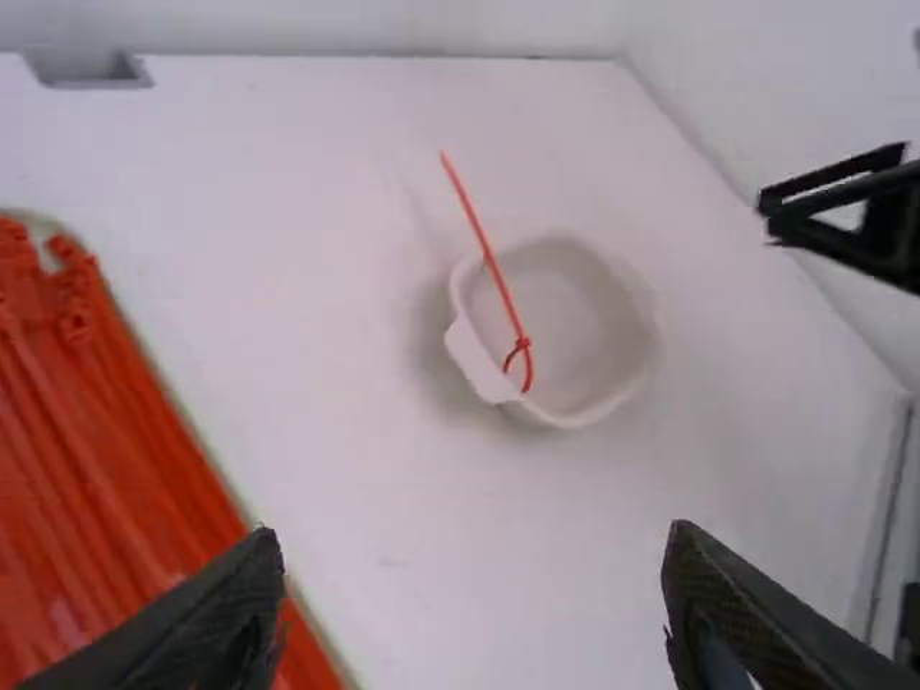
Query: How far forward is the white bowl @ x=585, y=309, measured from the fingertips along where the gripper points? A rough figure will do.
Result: 15 in
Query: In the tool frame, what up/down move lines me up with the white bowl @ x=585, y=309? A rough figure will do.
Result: 4 in down
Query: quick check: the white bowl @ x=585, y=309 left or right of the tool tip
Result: right
